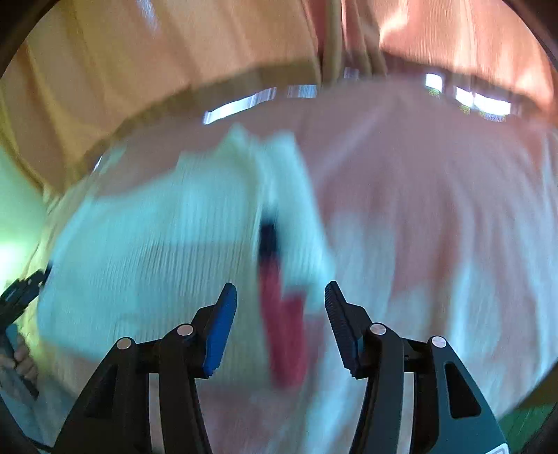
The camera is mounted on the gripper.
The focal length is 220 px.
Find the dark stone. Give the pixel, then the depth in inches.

I'd need a view that shows the dark stone, and this one doesn't.

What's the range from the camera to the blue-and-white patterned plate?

I can't spot any blue-and-white patterned plate.

